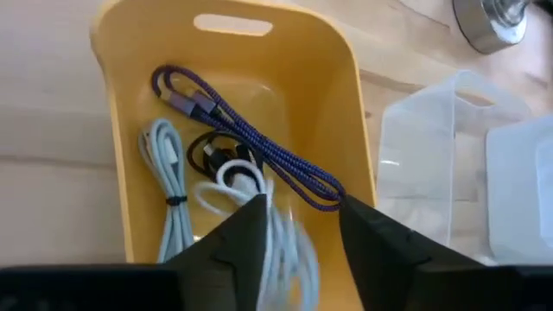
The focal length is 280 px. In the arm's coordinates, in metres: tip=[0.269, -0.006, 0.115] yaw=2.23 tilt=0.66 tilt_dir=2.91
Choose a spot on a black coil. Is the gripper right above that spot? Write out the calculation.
Black coil: pixel (220, 155)
Where the gripper would land: (224, 192)
Error right in the image ≈ 0.000 m
Error up in the image ≈ 0.025 m
Image right, in the arm's axes = (cos(yaw), sin(yaw)) = (cos(2.23), sin(2.23)) = (-0.612, 0.790)
Image up, in the arm's axes = (-sin(yaw), cos(yaw)) = (-0.790, -0.612)
Move = error right · image right + error up · image up = 0.000 · (-0.612, 0.790) + 0.025 · (-0.790, -0.612) = (-0.020, -0.015) m
Goal = tip + move = (0.269, -0.006) + (-0.020, -0.015) = (0.249, -0.021) m
Distance to move = √((-0.020)² + (-0.015)²) = 0.025 m
Lined up (within 0.02 m)? 0.025 ≥ 0.02, so no
